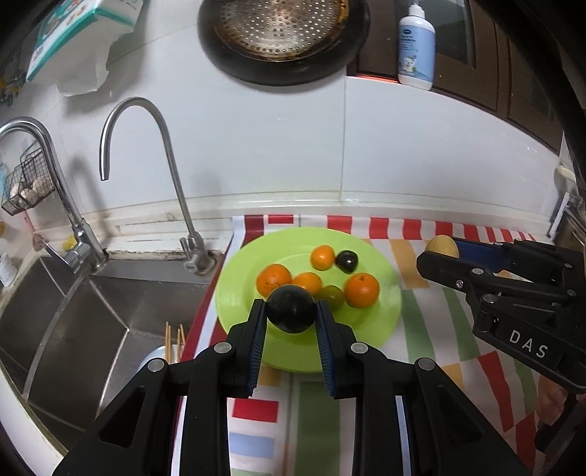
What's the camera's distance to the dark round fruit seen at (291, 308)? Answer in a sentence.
The depth of the dark round fruit seen at (291, 308) is 11.1 cm.
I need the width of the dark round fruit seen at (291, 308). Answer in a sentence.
The span of the dark round fruit seen at (291, 308) from edge to edge is 2.8 cm.
